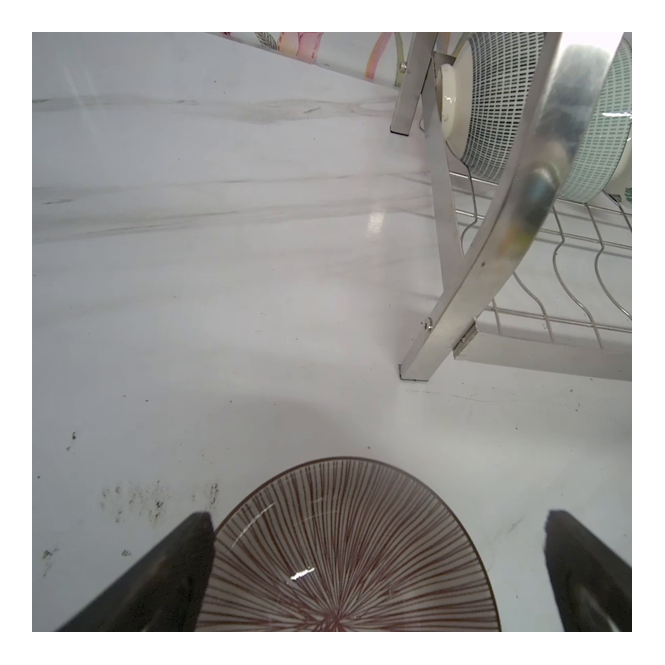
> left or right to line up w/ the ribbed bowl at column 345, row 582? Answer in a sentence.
In the photo, the ribbed bowl at column 345, row 582 is found to the left of the gripper.
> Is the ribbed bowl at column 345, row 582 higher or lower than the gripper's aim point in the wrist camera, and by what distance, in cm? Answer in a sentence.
The gripper's vertical error to the ribbed bowl at column 345, row 582, expressed in its own frame, is 8.3 centimetres down.
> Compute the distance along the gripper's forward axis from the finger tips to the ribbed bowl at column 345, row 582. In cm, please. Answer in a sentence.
The ribbed bowl at column 345, row 582 lies ahead of the gripper tips, along the gripper axis, by 3.6 centimetres.
